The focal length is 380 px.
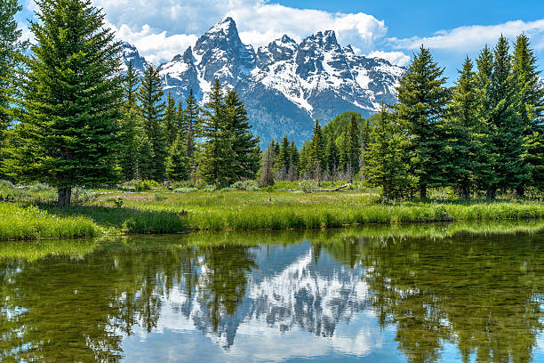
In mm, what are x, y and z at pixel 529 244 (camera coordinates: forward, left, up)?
(16625, -11222, -2733)

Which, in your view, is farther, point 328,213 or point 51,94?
point 328,213

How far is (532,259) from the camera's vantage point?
1318 cm

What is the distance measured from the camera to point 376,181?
3156 cm

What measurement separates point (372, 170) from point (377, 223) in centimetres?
709

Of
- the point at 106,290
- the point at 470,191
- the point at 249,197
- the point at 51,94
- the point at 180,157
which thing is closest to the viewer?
the point at 106,290

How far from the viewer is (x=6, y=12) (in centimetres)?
3362

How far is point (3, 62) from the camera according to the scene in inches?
1160

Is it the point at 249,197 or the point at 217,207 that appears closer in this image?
the point at 217,207

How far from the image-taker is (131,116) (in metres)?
50.2

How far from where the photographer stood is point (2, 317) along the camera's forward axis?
715cm

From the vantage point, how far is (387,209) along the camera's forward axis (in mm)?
26000

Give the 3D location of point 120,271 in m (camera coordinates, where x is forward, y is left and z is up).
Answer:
(11.19, 4.45, -2.65)

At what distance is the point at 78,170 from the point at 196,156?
33.0 m

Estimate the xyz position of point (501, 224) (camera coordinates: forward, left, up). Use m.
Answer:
(25.22, -15.20, -2.85)

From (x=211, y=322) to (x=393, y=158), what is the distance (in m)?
26.4

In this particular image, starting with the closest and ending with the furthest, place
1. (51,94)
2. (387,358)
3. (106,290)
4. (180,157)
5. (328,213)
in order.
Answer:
(387,358), (106,290), (51,94), (328,213), (180,157)

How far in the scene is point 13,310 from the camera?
7516 millimetres

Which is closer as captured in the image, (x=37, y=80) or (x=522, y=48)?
(x=37, y=80)

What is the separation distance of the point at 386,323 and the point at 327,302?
1.70 meters

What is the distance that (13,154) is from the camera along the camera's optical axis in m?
19.3

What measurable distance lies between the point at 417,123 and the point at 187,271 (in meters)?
28.0

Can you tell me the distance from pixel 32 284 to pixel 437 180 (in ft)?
103
